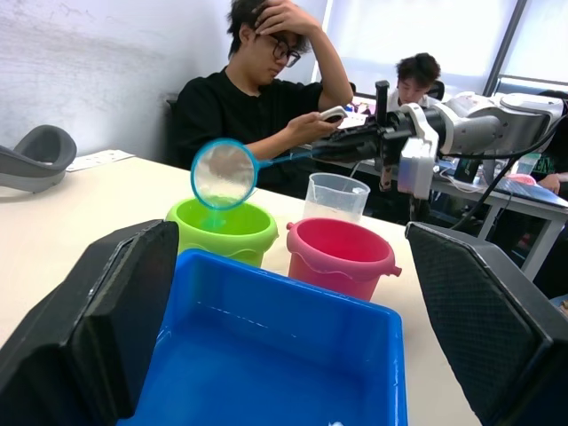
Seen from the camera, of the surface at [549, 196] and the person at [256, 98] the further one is the surface at [549, 196].
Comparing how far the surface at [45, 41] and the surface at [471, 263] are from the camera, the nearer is the surface at [471, 263].
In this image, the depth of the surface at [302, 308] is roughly 11 inches.
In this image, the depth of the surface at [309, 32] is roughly 34 inches.
